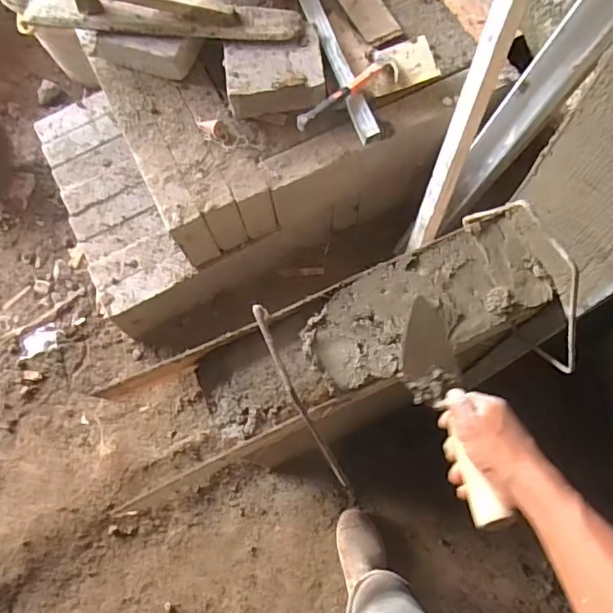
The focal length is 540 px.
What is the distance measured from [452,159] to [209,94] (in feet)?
1.779

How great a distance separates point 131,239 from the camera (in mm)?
1310

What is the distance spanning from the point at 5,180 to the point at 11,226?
0.226 metres

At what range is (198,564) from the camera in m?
1.258

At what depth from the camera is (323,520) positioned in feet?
4.187

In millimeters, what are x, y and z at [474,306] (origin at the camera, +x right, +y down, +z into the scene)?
(220, 0, 708)

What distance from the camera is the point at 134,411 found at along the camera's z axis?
1.343 metres

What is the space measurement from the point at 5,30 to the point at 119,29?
0.846 metres

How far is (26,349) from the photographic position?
1402 millimetres

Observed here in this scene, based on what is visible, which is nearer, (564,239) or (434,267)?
(564,239)

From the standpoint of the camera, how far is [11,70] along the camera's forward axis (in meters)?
1.689

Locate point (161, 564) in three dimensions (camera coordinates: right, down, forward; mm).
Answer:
(-336, 596, 1247)

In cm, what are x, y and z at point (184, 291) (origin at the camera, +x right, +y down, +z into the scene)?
(-30.3, -3.8, 133.9)

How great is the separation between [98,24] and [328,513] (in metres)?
1.202

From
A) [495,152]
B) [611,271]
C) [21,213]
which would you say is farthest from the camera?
[21,213]

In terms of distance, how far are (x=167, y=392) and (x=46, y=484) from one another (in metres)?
0.349

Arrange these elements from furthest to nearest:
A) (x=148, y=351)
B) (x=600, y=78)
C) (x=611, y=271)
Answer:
(x=148, y=351) → (x=611, y=271) → (x=600, y=78)

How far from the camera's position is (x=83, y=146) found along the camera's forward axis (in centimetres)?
139.6

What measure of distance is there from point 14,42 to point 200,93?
0.958m

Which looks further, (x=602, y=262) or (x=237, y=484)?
(x=237, y=484)

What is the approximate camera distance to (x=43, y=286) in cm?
147.6

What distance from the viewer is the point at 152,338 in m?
1.384

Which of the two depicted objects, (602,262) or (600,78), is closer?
(600,78)
